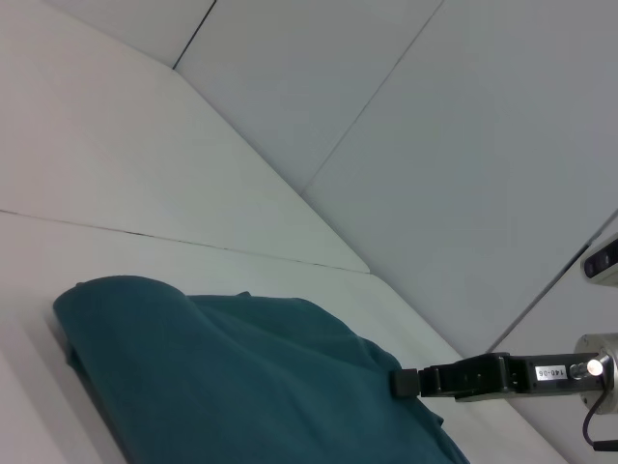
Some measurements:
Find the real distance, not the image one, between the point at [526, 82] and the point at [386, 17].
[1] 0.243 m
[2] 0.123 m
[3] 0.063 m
[1] 0.243 m
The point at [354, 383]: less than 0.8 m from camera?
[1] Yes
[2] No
[1] Yes
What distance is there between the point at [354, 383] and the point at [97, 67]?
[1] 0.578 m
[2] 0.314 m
[1] 0.578 m
